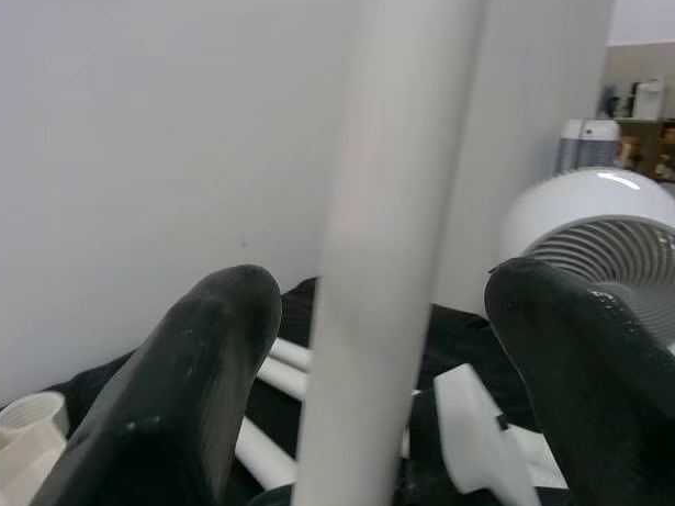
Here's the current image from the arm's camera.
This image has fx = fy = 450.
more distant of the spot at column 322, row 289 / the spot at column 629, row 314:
the spot at column 322, row 289
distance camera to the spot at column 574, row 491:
2.8 inches
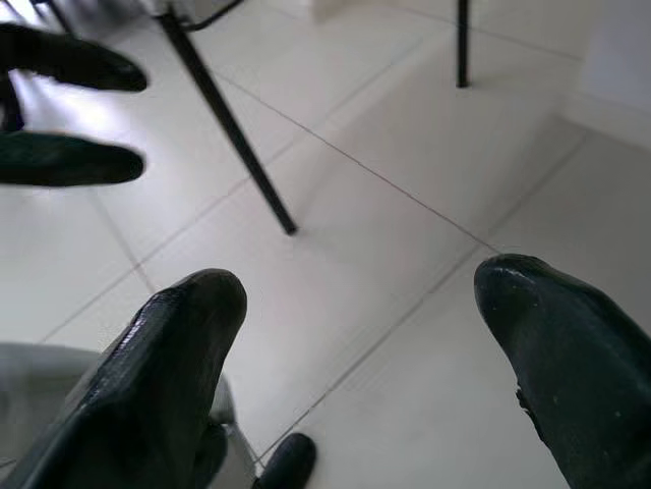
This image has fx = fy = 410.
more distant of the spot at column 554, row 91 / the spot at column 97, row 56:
the spot at column 554, row 91
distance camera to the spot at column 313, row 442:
26.8 inches
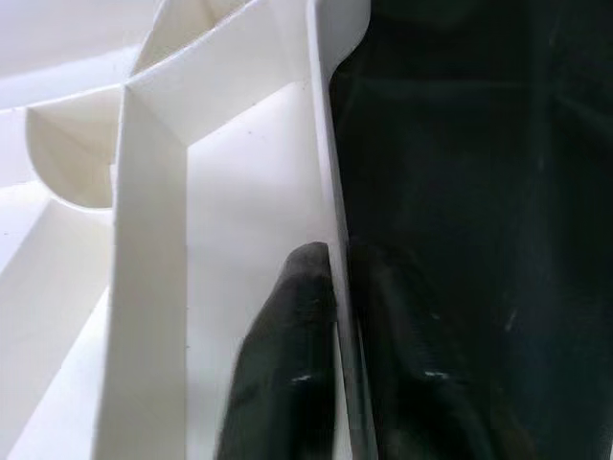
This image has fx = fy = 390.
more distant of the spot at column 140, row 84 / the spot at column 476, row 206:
the spot at column 140, row 84
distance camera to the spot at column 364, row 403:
3.1 inches
